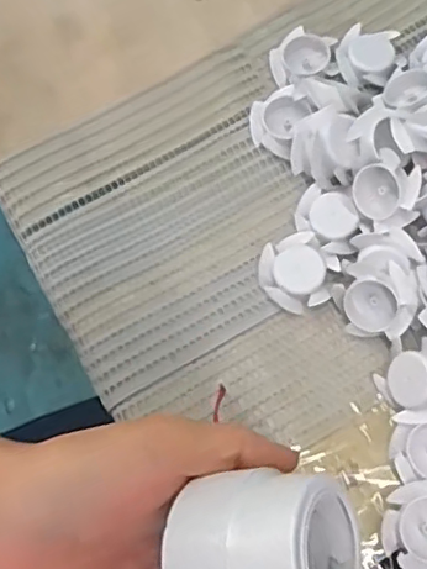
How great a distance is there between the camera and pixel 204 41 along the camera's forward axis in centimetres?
42.1

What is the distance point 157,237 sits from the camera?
38.4cm

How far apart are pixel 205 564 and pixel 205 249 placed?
184mm

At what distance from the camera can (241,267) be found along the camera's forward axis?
37.3 cm

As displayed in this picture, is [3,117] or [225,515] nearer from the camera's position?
[225,515]

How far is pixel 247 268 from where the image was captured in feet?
1.222

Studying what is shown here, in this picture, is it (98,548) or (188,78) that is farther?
(188,78)

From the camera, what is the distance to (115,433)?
0.789 feet

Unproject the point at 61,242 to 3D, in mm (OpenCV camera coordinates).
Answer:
(-80, -23, 385)

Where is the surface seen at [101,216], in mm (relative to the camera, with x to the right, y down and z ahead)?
(-59, -37, 389)

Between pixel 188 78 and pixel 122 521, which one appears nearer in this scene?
pixel 122 521

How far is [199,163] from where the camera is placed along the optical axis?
0.395 m

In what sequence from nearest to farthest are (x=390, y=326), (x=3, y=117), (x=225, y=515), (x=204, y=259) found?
(x=225, y=515)
(x=390, y=326)
(x=204, y=259)
(x=3, y=117)

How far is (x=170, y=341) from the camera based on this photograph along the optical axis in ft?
1.190

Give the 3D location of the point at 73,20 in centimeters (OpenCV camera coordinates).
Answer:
(-8.4, -16.1, 43.5)

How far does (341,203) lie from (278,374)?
0.096 metres

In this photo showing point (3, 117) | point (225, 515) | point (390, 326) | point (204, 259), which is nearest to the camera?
point (225, 515)

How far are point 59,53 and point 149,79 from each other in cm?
5.9

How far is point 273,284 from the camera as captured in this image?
1.171ft

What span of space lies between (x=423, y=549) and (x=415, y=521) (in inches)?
0.50

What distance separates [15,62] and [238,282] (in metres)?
0.192

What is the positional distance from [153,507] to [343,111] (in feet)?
0.743

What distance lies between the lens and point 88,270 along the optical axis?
37.8 cm
